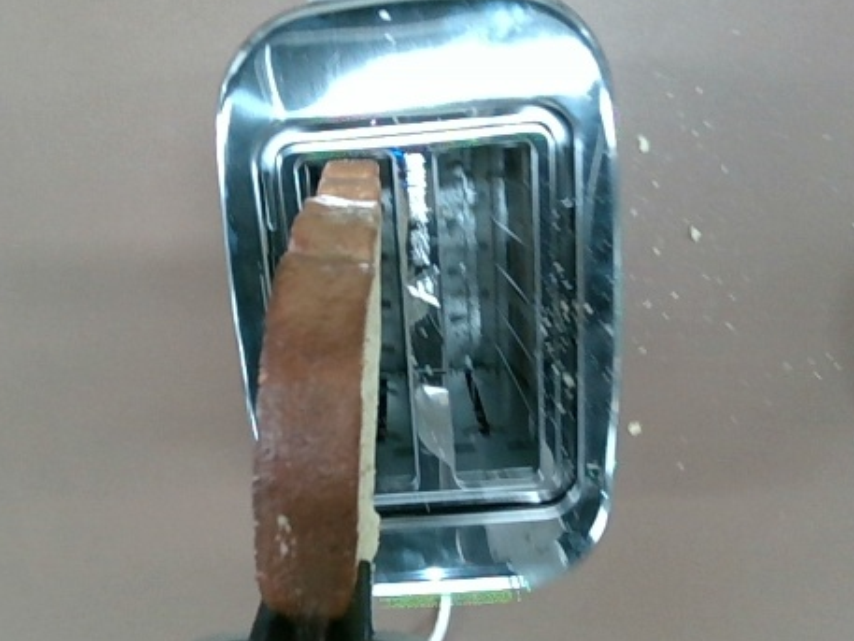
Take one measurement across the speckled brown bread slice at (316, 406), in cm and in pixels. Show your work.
True size ≈ 8.6 cm
Edge pixels: (313, 619), (320, 183)
Size in the image = √((320 − 313)² + (619 − 183)²) = 436 px
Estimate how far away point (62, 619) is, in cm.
53.9
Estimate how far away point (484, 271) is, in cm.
28.8
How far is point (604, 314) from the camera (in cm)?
27.9
